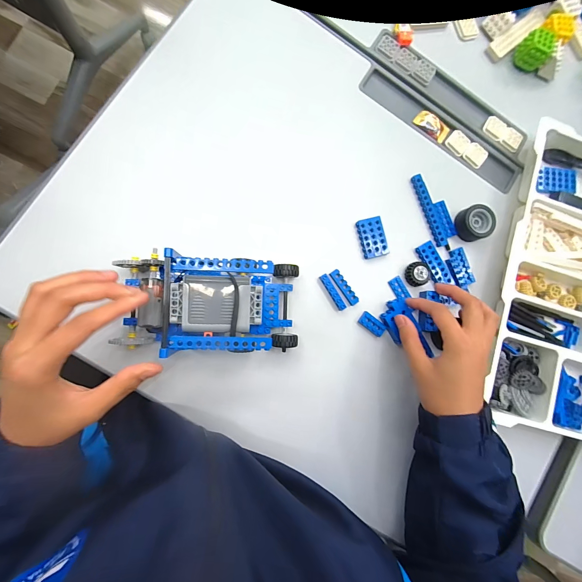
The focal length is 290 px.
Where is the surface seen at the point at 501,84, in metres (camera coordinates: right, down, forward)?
(0.288, -0.282, 0.398)

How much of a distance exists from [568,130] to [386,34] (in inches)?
10.21

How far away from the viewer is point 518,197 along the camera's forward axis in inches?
15.04

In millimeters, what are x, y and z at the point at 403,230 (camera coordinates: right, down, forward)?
(143, -77, 371)

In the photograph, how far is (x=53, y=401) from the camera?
0.20 metres

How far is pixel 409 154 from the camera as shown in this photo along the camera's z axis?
375mm

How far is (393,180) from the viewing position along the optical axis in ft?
1.23

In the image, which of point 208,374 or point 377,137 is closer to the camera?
point 208,374

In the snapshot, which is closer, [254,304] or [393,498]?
[254,304]

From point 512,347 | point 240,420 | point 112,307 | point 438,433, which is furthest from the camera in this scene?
point 512,347

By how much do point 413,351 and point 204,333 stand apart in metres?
0.22

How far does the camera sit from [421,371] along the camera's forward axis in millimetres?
300

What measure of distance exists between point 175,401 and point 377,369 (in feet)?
0.78

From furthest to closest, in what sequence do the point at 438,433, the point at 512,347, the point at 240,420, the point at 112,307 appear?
the point at 512,347
the point at 240,420
the point at 438,433
the point at 112,307

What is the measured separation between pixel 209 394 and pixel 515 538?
1.141 feet

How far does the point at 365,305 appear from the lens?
355 mm

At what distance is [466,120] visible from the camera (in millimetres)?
390

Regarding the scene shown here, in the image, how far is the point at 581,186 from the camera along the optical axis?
0.40m

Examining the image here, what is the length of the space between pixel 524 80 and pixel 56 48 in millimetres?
1263

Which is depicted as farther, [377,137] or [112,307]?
[377,137]

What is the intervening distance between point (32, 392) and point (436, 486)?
33.8cm

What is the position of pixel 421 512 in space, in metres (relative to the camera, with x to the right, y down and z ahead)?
(0.131, 0.222, 0.292)

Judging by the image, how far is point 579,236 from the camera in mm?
382
